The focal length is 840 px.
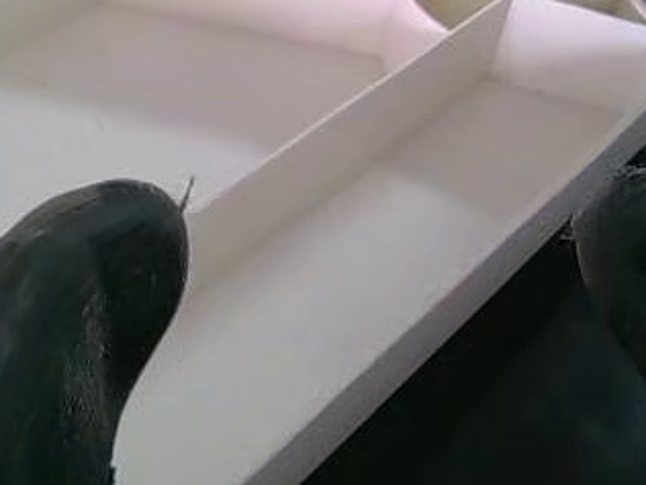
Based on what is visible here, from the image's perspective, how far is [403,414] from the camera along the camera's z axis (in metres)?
0.208

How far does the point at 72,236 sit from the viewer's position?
7.9 centimetres

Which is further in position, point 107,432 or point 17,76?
point 17,76

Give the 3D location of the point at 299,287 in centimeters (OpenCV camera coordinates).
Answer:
(-0.6, 1.1, 21.2)

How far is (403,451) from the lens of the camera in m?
0.203

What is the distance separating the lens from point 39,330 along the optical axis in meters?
0.069

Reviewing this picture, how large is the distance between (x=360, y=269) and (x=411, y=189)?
0.033 m

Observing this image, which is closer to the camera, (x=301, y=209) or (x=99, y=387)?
(x=99, y=387)

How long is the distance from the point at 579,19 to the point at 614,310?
0.176 m

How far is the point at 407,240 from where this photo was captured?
0.749 ft

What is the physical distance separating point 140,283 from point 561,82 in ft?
0.672

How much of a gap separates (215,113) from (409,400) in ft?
0.343

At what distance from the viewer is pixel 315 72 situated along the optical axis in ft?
0.853

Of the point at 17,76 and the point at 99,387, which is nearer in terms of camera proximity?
the point at 99,387

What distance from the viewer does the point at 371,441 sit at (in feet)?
0.668

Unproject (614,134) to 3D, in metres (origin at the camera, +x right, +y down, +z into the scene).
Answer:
(0.085, -0.032, 0.241)

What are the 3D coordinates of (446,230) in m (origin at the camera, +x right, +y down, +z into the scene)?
(0.035, -0.004, 0.233)

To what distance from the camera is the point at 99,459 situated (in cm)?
7.9

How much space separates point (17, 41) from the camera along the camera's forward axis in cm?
25.4

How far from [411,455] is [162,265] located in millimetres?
126

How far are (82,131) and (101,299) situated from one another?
17.9 cm
